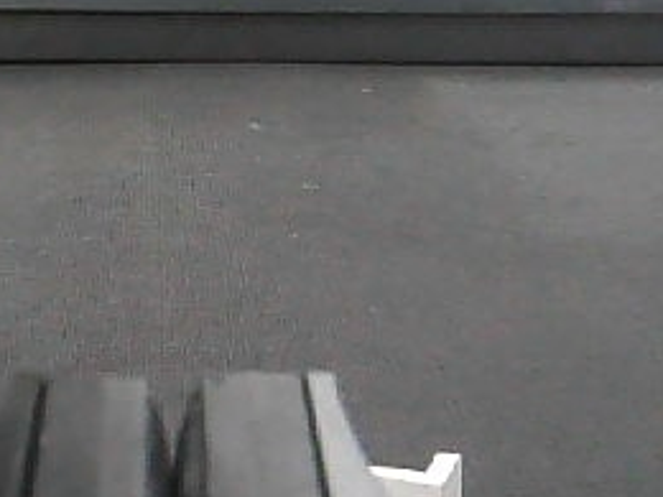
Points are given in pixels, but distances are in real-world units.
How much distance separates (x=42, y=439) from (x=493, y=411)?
402 millimetres

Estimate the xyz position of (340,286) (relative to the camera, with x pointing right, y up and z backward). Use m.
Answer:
(0.004, -0.017, -0.583)

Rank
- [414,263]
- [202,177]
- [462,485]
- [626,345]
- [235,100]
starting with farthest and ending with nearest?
[235,100], [202,177], [414,263], [626,345], [462,485]

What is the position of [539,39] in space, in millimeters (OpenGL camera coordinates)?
(156, 158, -969)

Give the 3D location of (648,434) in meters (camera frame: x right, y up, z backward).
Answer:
(0.111, -0.065, -0.483)

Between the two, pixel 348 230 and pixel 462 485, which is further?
pixel 348 230

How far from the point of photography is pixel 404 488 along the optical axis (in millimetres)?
398

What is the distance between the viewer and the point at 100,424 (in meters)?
0.099

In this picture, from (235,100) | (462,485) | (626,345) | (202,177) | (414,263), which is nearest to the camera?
(462,485)

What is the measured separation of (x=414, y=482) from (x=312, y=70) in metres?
0.573

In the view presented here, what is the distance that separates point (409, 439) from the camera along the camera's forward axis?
1.530 feet

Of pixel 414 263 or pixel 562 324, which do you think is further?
pixel 414 263

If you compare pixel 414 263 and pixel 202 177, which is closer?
pixel 414 263

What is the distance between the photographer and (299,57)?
0.947 m

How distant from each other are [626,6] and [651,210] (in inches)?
12.42

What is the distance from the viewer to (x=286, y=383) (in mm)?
106

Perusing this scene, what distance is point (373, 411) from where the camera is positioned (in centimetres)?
48.2

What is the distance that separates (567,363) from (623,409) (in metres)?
0.036

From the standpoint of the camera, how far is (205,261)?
598 millimetres

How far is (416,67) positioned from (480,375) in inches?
18.68

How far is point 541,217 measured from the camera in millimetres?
680

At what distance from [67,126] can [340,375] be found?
13.56 inches

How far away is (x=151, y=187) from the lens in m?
0.687
